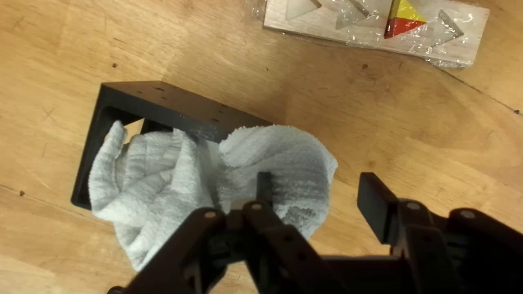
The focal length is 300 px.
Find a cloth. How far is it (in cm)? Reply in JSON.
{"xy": [282, 150], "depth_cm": 17.5}
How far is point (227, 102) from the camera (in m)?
0.308
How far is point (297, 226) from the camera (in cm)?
17.3
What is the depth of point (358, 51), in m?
0.305
